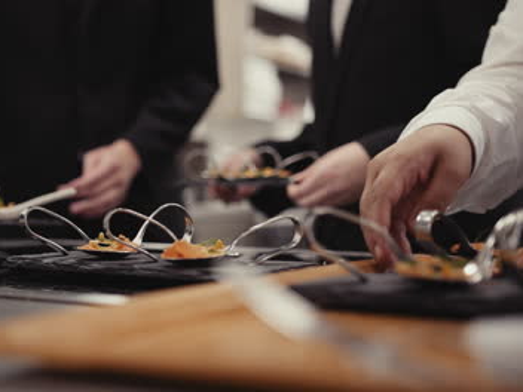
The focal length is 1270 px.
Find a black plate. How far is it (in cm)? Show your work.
Pixel: (254, 181)
Opposite edges: (210, 180), (291, 180)
Size in the image = 291 − 210 = 81 px
True size ≈ 12.8 cm
Depth = focal length × true size / size in the image = 1270 × 12.8 / 81 = 200.7 cm
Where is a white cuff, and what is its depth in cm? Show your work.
Pixel: (452, 121)
Opposite edges: (419, 115), (485, 137)
Size in the image = √((485 − 419)² + (137 − 115)²) = 70 px
True size ≈ 7.7 cm
Depth = focal length × true size / size in the image = 1270 × 7.7 / 70 = 139.7 cm
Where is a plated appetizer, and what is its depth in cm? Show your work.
Pixel: (434, 268)
Opposite edges: (395, 266), (464, 269)
Size in the image = √((464 − 395)² + (269 − 266)²) = 69 px
True size ≈ 6.3 cm
Depth = focal length × true size / size in the image = 1270 × 6.3 / 69 = 116.0 cm
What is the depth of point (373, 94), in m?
1.961
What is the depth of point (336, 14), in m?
2.100
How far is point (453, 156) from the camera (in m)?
1.389
